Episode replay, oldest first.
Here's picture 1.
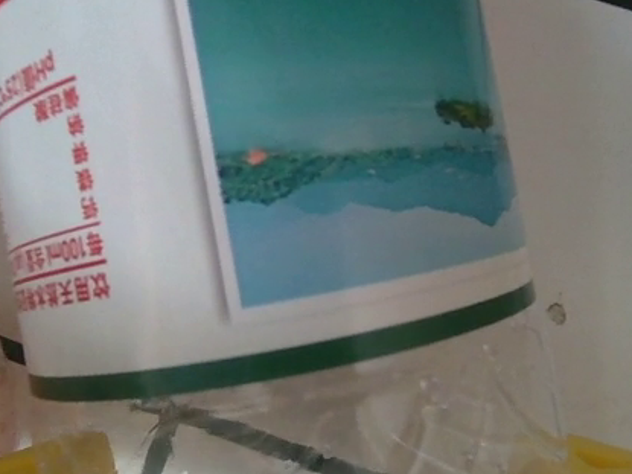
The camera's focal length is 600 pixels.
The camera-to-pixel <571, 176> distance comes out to 111 millimetres.
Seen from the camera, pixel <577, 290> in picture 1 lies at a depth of 111 millimetres.
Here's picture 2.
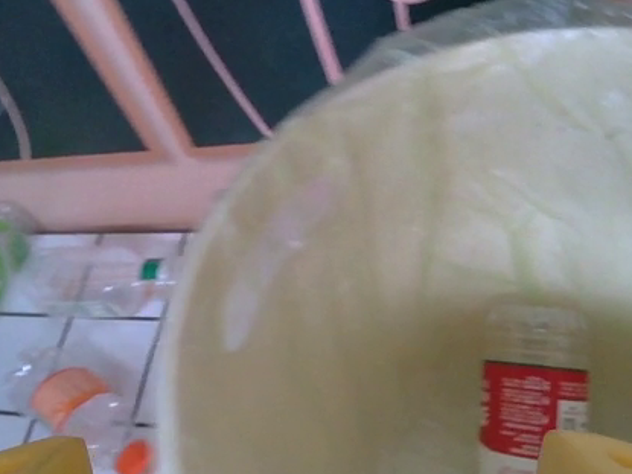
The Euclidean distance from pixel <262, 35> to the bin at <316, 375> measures 238 millimetres.
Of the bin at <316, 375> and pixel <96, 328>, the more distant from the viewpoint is pixel <96, 328>.
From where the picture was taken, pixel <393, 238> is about 321 millimetres away.
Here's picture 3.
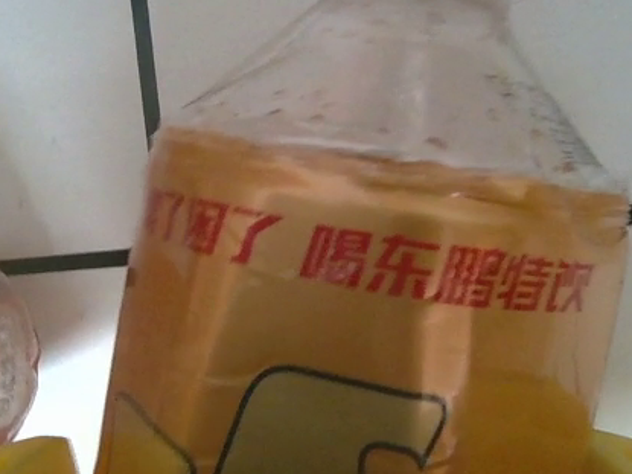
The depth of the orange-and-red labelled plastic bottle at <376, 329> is 65 millimetres.
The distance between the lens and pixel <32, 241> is 140 millimetres.
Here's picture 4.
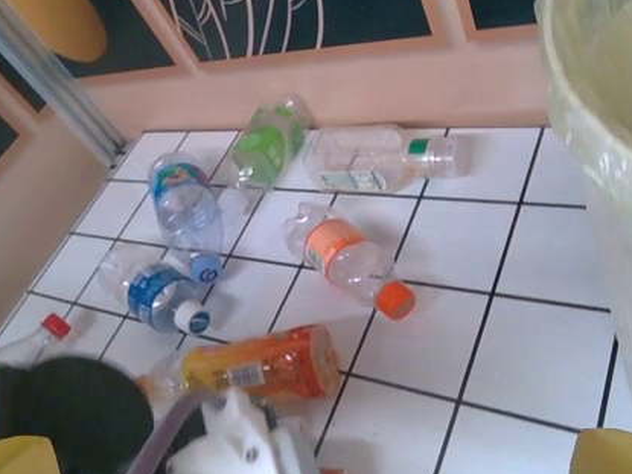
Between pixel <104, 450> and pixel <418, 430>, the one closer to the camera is pixel <104, 450>.
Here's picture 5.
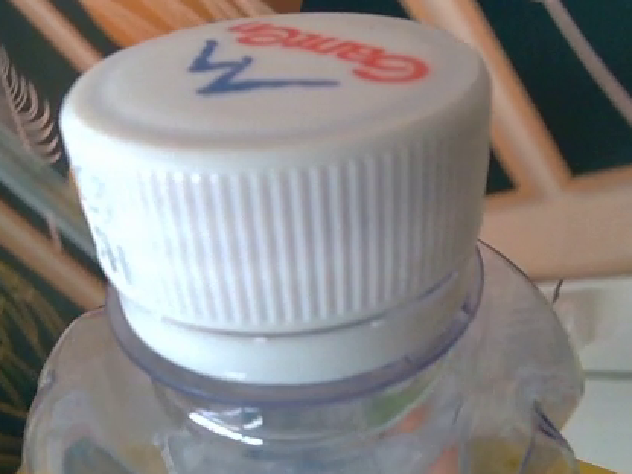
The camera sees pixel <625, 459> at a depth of 429 millimetres.
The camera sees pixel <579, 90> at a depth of 426 millimetres.
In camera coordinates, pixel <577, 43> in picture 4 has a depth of 249 millimetres.
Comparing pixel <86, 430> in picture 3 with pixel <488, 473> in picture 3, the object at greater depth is pixel <86, 430> in picture 3.
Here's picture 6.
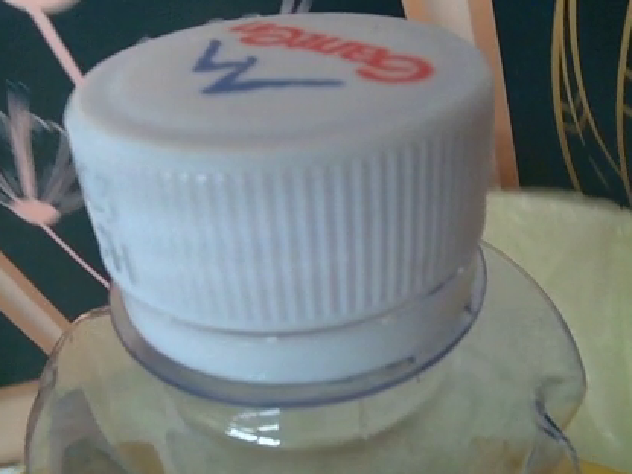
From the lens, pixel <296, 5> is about 306 millimetres away.
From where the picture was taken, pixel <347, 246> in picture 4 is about 540 millimetres away.
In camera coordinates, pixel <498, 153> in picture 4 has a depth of 609 millimetres.
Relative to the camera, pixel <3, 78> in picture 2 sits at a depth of 475 millimetres.
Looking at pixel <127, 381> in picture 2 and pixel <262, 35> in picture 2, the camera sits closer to pixel <262, 35> in picture 2.
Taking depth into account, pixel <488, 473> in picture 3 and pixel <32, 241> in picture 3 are 115 millimetres apart.
